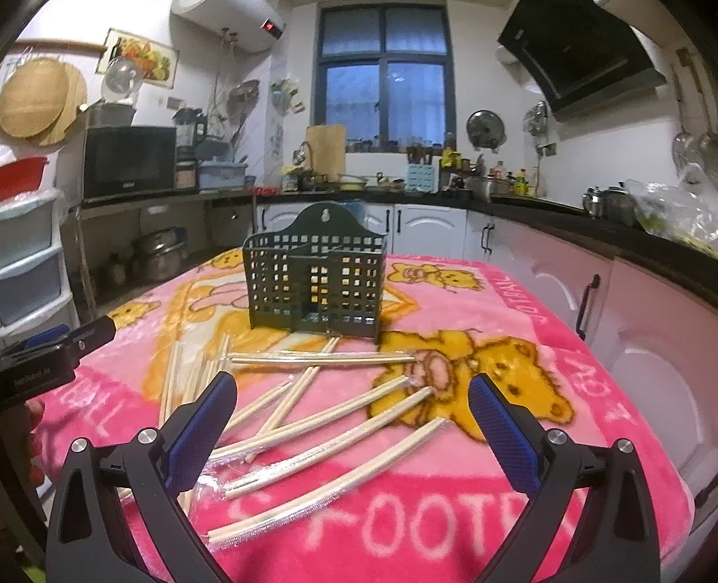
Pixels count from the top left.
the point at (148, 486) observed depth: 0.040 meters
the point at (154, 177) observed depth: 0.780 meters
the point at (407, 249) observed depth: 1.584 meters
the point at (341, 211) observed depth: 0.376 meters
